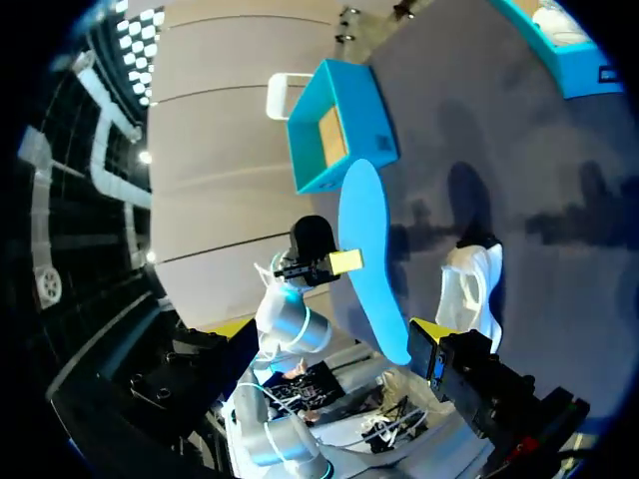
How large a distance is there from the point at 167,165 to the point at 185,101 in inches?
23.15

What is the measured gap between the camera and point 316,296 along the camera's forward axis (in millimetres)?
2071

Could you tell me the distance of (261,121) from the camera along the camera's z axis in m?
1.566

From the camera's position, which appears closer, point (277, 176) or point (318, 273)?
point (318, 273)

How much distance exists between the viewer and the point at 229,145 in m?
1.518

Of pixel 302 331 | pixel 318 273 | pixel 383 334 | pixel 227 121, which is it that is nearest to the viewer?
pixel 383 334

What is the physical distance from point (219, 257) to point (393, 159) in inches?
57.95

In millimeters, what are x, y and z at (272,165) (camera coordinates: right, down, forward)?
(-568, -740, 1781)

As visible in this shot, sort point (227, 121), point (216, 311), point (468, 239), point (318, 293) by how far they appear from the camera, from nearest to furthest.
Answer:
point (468, 239) < point (227, 121) < point (216, 311) < point (318, 293)

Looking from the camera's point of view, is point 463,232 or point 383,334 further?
point 463,232

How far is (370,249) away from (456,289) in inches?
9.33

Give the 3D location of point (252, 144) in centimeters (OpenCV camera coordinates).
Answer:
(-72.6, -90.0, 161.6)

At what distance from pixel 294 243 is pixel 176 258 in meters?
1.489

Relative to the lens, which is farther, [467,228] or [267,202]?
[267,202]

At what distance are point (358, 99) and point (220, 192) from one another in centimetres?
153.9

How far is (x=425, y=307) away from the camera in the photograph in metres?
0.485

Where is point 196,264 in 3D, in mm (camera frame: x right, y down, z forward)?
(-1073, 153, 1384)

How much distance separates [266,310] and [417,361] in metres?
0.397

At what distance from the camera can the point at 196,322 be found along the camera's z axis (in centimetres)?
160.6

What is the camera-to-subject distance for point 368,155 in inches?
16.56

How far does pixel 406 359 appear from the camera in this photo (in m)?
0.212

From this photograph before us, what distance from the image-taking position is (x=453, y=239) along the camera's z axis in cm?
37.8

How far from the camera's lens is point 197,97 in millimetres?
1176
